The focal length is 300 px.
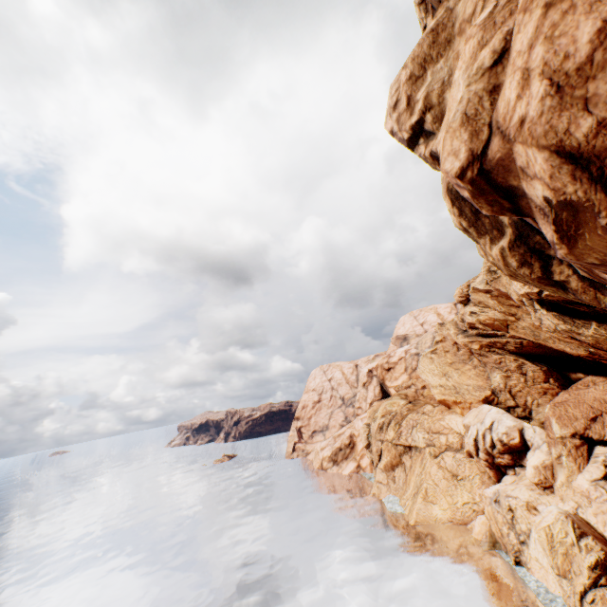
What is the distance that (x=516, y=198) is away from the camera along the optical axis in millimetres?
5078

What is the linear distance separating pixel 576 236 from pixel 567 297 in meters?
6.19

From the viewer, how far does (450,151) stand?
5.71 m

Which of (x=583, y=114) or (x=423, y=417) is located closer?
(x=583, y=114)

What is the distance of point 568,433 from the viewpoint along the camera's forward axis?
30000mm

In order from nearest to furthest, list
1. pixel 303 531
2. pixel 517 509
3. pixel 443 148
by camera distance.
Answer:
pixel 443 148 → pixel 517 509 → pixel 303 531

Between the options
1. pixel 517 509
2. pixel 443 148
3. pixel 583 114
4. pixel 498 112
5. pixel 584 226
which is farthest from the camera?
pixel 517 509

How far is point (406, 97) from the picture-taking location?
858cm

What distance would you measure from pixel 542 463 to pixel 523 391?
1197cm

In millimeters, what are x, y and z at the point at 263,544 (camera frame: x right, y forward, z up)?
(-5989, 45094, -35864)

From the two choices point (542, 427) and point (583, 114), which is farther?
point (542, 427)

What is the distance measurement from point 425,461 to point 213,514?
42658mm

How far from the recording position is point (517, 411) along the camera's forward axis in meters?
44.0

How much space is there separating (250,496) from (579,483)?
6024 cm

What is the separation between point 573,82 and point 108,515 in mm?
99946

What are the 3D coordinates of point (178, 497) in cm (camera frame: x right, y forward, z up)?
(-3141, 7644, -4885)

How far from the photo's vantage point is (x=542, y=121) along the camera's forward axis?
390 centimetres

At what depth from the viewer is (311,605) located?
31.1 metres

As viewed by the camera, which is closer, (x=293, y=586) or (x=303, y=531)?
(x=293, y=586)

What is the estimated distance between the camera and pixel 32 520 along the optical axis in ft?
262

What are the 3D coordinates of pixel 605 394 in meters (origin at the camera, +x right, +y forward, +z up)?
(30.92, 31.06, -9.27)

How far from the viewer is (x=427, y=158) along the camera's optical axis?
822cm

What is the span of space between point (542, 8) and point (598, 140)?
192cm
